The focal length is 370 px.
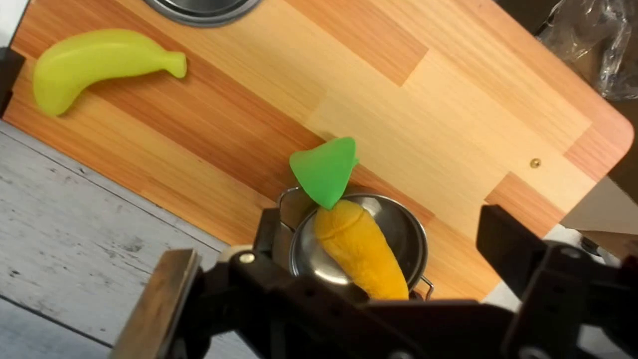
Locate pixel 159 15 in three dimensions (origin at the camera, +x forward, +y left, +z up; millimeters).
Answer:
(241, 105, 108)

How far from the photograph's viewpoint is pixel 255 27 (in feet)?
0.81

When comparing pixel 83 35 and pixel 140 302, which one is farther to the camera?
pixel 83 35

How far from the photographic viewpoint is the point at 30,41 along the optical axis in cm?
24.2

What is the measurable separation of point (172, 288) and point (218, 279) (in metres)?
0.02

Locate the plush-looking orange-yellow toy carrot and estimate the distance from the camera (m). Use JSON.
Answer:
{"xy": [361, 249], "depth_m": 0.250}

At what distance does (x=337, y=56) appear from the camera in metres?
0.26

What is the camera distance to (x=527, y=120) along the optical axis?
280 millimetres

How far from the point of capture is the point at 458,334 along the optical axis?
8.5 centimetres

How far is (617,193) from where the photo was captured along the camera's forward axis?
0.56m

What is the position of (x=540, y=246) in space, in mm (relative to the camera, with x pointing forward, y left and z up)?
(125, -76, -23)

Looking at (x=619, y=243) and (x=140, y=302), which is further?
(x=619, y=243)

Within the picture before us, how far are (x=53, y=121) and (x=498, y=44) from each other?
315 mm

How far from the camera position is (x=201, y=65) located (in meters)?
0.25

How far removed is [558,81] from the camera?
0.884 ft

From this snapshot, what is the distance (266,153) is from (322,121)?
0.156 feet

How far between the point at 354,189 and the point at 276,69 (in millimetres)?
106

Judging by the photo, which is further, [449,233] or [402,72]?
[449,233]
